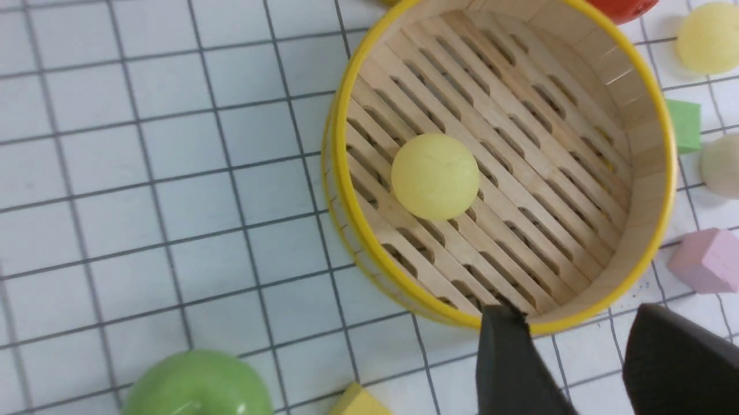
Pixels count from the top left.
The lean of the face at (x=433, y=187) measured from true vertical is 83 deg.
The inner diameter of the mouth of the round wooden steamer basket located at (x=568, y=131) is 8.2 in.
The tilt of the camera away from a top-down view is 14 deg.
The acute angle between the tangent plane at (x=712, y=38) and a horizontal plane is 10 deg.
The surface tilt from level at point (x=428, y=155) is 16 deg.
